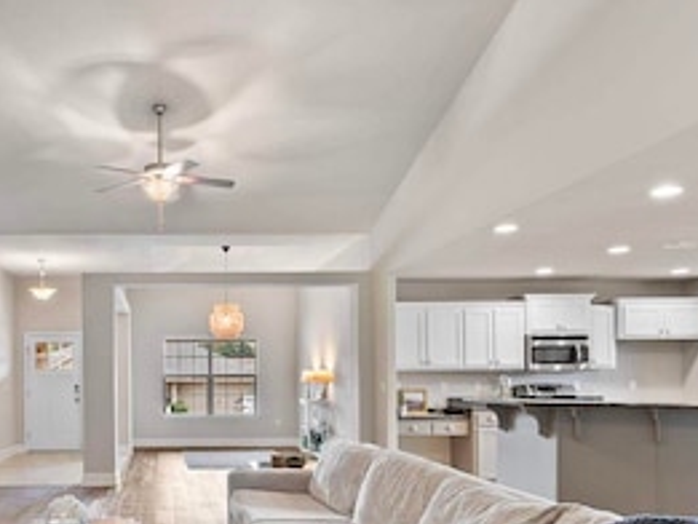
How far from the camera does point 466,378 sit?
9.01 metres

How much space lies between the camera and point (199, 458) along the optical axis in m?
9.82

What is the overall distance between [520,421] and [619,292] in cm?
422

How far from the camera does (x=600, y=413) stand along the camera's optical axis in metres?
5.16

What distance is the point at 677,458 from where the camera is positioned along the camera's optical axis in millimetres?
5168

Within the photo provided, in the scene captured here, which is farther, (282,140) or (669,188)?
(282,140)

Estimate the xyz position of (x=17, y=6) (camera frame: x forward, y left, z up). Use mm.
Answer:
(4606, 2161, 1662)

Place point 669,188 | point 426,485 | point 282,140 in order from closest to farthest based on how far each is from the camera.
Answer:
1. point 426,485
2. point 669,188
3. point 282,140

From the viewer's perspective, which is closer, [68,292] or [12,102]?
[12,102]

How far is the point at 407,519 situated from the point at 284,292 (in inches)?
364

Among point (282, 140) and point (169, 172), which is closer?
point (169, 172)

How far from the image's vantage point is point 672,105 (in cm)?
393

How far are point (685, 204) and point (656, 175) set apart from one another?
856 millimetres

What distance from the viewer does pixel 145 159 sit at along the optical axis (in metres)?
6.36

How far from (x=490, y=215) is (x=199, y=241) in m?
3.41

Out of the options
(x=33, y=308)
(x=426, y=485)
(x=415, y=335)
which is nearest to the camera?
(x=426, y=485)

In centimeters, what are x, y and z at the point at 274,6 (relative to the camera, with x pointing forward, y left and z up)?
(505, 55, 164)

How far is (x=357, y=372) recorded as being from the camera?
8.27 metres

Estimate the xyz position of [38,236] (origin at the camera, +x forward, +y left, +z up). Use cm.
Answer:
(766, 346, 31)

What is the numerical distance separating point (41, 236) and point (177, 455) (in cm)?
410

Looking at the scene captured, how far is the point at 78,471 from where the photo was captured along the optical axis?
800 cm

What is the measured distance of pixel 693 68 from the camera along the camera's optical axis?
382 cm

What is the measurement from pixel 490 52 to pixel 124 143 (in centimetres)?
286
